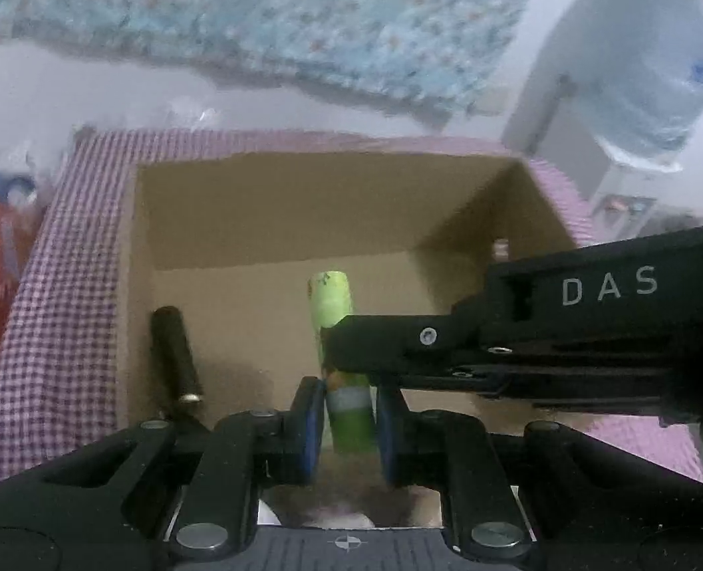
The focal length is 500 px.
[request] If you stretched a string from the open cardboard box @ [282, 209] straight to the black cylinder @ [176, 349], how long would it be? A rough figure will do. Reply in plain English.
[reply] The 3D distance between the open cardboard box @ [282, 209] and the black cylinder @ [176, 349] comes to 5 inches.
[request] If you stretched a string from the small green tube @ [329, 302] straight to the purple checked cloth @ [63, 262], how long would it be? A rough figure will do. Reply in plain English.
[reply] The 3D distance between the small green tube @ [329, 302] and the purple checked cloth @ [63, 262] comes to 13 inches.
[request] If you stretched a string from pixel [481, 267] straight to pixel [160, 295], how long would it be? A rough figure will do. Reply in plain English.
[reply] The 3D distance between pixel [481, 267] and pixel [160, 295] comes to 11 inches.
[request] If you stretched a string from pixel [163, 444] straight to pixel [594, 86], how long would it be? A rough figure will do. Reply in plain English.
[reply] The 3D distance between pixel [163, 444] and pixel [594, 86] comes to 45 inches.
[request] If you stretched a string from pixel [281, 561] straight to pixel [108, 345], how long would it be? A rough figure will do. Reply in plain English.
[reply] The 3D distance between pixel [281, 561] and pixel [108, 345] comes to 13 inches.
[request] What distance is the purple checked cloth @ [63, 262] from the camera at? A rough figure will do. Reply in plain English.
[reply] The camera sees the purple checked cloth @ [63, 262] at a depth of 15 inches.
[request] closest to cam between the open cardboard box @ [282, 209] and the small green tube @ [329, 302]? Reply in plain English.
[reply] Between the open cardboard box @ [282, 209] and the small green tube @ [329, 302], the one closer to the camera is the small green tube.
